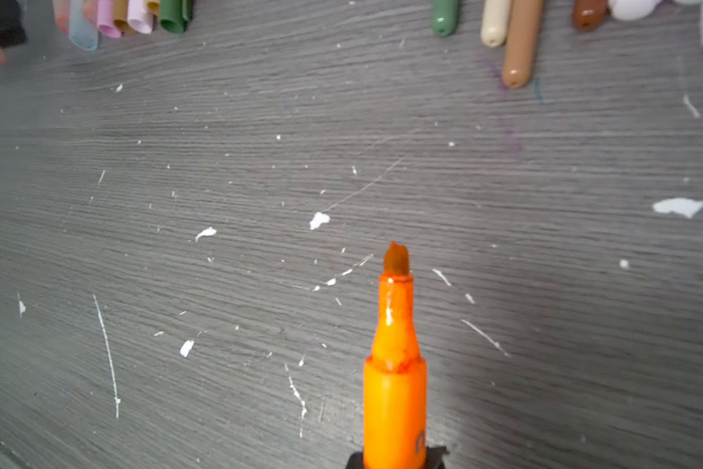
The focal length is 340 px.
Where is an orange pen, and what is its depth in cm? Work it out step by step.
Pixel: (396, 364)
Edges: (364, 409), (425, 409)
Apparent span = 425 - 364 = 61 px
Actual span: about 1.4 cm
Depth = focal length * actual span / apparent span = 340 * 1.4 / 61 = 7.8 cm
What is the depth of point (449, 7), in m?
0.136
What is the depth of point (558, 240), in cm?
12.2
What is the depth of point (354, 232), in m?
0.155
